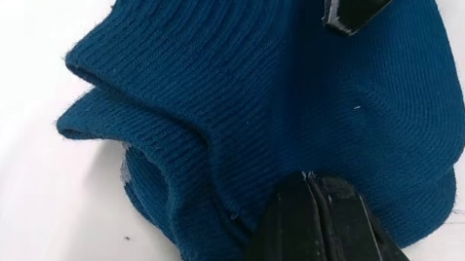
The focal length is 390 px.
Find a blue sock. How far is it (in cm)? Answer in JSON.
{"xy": [229, 93], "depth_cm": 8.6}
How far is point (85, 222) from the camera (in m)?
0.109
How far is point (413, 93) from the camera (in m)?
0.098
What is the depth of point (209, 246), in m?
0.084
